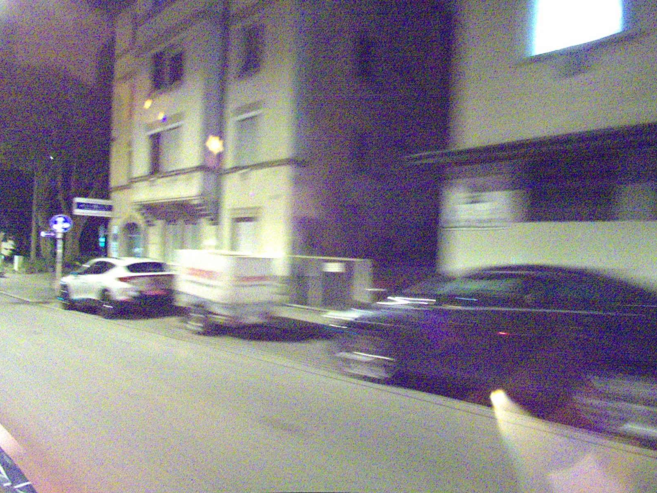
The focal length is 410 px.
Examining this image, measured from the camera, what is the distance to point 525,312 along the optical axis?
13.2 ft

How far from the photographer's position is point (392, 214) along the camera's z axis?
54.1ft

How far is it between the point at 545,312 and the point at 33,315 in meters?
12.7

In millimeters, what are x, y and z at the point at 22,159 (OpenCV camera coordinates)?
(-16507, -4578, 21487)

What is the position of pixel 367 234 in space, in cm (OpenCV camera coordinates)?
(138, -42, 1478)

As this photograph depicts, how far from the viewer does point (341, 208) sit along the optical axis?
1355 cm

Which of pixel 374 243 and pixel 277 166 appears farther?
pixel 374 243

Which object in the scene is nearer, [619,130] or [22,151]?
[619,130]

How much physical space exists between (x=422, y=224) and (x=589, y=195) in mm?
6916

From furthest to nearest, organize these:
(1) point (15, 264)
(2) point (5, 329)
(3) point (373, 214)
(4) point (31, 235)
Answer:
(4) point (31, 235) → (1) point (15, 264) → (3) point (373, 214) → (2) point (5, 329)

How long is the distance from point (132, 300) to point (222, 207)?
4.73 m

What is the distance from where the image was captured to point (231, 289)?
7.45 metres

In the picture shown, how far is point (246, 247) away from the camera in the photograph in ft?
42.8

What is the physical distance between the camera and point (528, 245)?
7.56 m

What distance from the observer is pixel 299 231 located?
12.0 metres

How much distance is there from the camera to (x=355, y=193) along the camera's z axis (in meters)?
13.6

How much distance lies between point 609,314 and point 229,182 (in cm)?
1160

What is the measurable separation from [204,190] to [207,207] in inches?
21.6

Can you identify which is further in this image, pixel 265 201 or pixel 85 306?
pixel 265 201

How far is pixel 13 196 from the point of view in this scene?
3390cm

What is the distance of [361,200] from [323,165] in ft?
6.36

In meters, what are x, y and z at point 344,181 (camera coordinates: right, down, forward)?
(0.50, -2.01, 13.11)

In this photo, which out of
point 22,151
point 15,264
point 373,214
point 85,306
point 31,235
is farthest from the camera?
point 31,235
